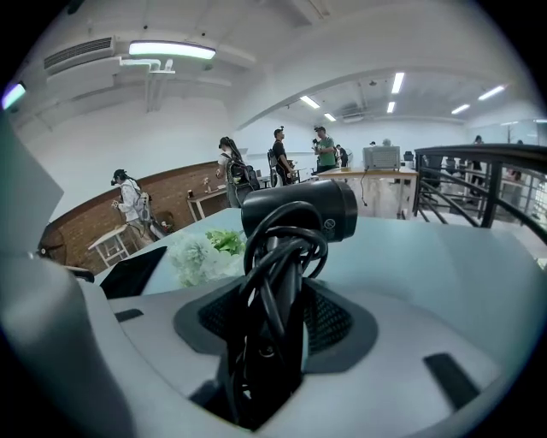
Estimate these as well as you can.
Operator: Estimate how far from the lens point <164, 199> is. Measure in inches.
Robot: That's 85.1 inches.
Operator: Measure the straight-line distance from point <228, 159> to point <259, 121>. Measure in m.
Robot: roughly 2.746 metres
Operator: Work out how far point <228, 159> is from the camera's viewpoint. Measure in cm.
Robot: Approximately 171.3 centimetres.
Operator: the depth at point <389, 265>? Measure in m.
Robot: That's 0.157 metres.
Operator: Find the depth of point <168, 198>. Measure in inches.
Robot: About 87.5 inches from the camera.
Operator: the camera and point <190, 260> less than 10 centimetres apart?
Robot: nope
